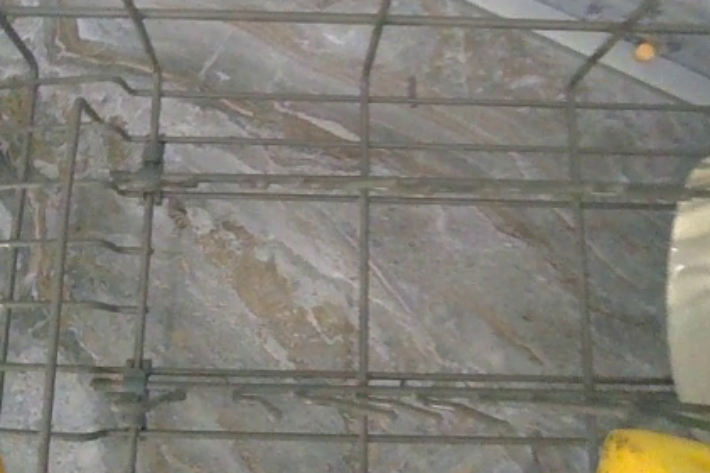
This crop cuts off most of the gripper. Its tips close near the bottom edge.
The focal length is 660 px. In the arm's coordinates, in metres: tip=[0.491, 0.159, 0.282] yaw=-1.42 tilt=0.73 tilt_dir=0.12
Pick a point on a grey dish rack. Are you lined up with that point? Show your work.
Grey dish rack: at (365, 188)
Where the gripper would land if lowered straight down: (288, 430)
Gap right in the picture ≈ 0.042 m
Gap up in the picture ≈ 0.120 m
Picture right, in the arm's axes = (cos(yaw), sin(yaw)) = (cos(-1.42), sin(-1.42)) = (0.150, -0.989)
Picture up, in the arm's axes = (-sin(yaw), cos(yaw)) = (0.989, 0.150)
Move = gap right * picture right + gap up * picture up = 0.042 * (0.150, -0.989) + 0.120 * (0.989, 0.150) = (0.125, -0.024) m
Goal = tip + move = (0.491, 0.159) + (0.125, -0.024) = (0.616, 0.135) m
Length of the move = sqrt(0.125^2 + (-0.024)^2) = 0.127 m
Lined up (within 0.02 m)? 0.127 >= 0.02, so no
